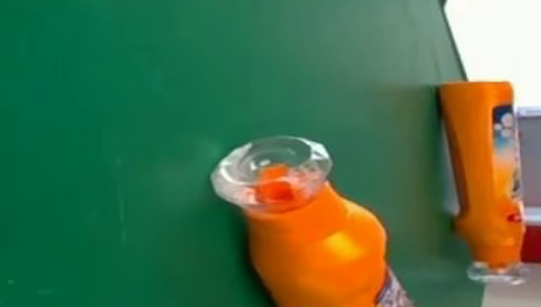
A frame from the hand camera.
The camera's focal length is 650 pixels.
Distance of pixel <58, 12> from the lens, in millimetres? Pixel <58, 12> sits about 239 mm away.
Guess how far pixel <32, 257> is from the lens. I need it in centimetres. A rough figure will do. Roughly 23 cm.
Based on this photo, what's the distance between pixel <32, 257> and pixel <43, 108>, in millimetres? Roughly 55 mm in a straight line.
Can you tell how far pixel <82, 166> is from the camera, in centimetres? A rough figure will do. Around 25 cm.
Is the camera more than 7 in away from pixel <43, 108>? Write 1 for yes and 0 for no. 1
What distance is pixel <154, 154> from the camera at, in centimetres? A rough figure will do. It's 29 cm away.
